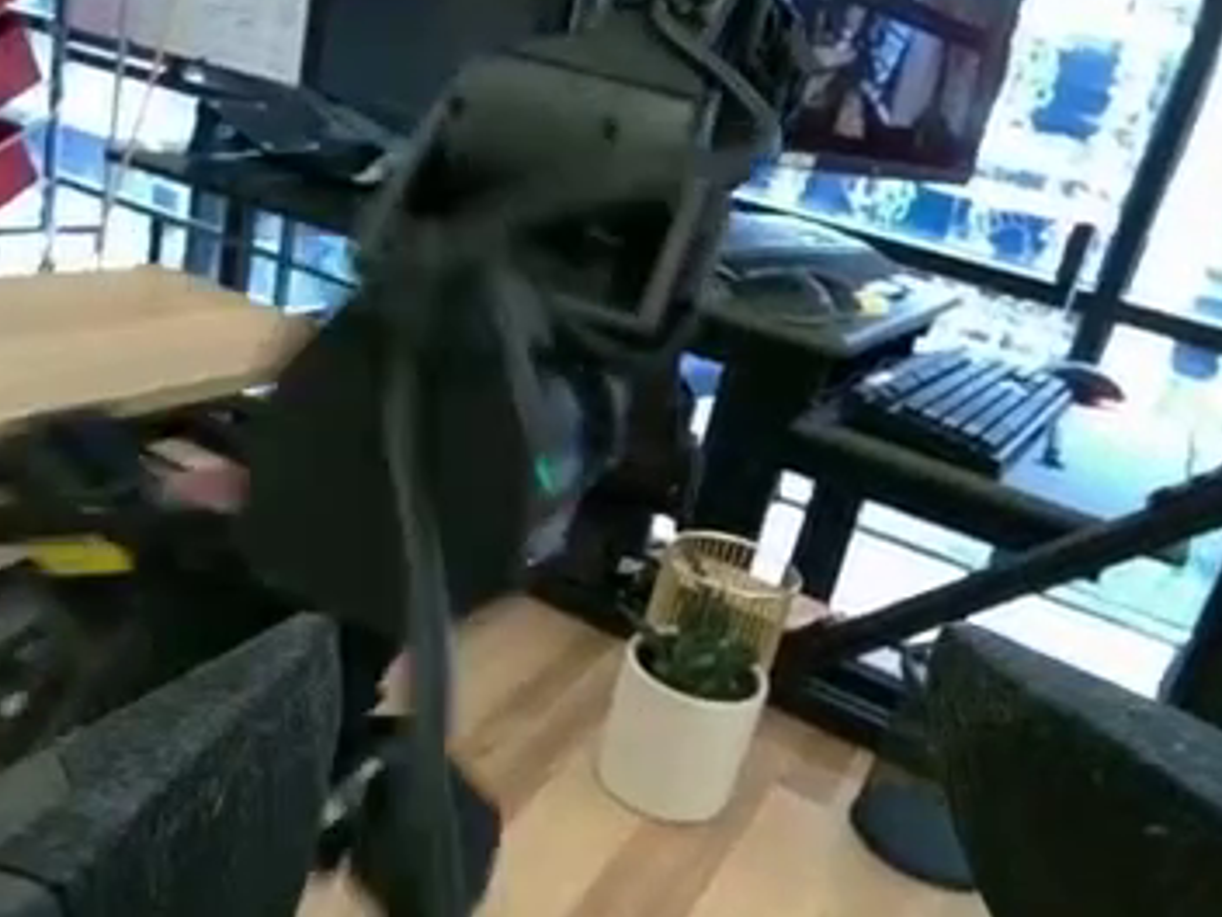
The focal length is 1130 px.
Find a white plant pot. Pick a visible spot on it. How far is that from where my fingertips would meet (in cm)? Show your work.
Where the fingertips would meet: at (642, 679), depth ≈ 11.0 cm
White plant pot: at (678, 738), depth ≈ 56.4 cm
Ahead = object depth - fingertip depth = 56.4 - 11.0 = 45.4 cm
Right of the fingertips ≈ 6.0 cm
Down from the fingertips ≈ 10.9 cm
Distance = √(ahead² + right² + down²) = √(45.4² + 6.0² + 10.9²) = 47.1 cm
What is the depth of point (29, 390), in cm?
52.7
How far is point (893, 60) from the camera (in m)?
1.195
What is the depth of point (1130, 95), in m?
2.846
